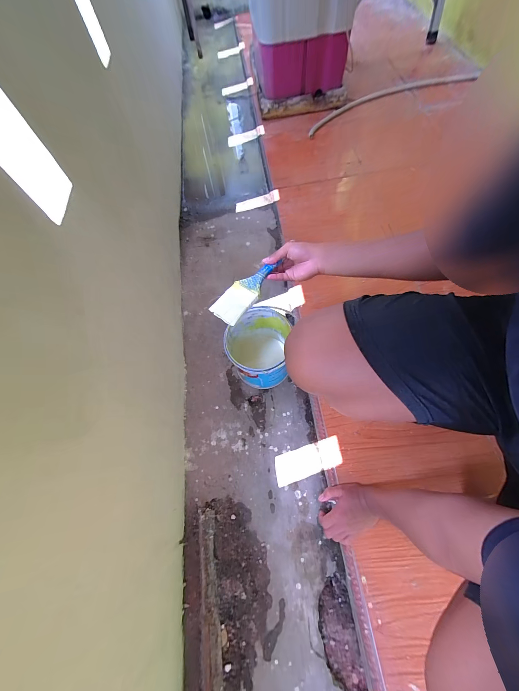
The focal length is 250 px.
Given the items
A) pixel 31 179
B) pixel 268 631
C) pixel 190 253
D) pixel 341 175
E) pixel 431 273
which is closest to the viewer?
pixel 31 179

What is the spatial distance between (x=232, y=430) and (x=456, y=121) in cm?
173.9

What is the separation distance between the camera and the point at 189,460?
723 mm

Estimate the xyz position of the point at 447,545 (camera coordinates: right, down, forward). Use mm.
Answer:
(225, 240, 303)

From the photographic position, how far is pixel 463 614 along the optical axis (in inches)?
11.70

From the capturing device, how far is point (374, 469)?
0.639 metres

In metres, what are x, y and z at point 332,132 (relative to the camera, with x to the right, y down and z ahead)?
(0.351, -1.024, 1.219)

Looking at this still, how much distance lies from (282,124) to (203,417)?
144.1cm

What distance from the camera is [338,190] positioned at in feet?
3.528

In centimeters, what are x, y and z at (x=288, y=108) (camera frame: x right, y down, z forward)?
(14.5, -119.3, 127.4)

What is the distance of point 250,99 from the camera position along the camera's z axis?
1.377m

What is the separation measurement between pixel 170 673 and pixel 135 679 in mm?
151

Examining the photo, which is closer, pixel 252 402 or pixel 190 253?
pixel 252 402

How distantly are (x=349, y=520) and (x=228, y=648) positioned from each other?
39.3 cm

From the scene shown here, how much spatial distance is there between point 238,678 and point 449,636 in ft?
1.720

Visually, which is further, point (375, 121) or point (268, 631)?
point (375, 121)

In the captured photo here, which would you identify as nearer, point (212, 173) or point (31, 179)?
point (31, 179)

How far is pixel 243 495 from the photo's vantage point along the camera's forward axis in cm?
67.7

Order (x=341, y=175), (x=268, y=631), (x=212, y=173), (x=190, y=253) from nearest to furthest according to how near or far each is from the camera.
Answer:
1. (x=268, y=631)
2. (x=190, y=253)
3. (x=341, y=175)
4. (x=212, y=173)

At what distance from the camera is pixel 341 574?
1.955 feet

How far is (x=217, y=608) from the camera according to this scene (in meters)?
0.583

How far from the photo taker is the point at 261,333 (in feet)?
2.701

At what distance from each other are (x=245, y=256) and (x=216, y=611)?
102.5 cm
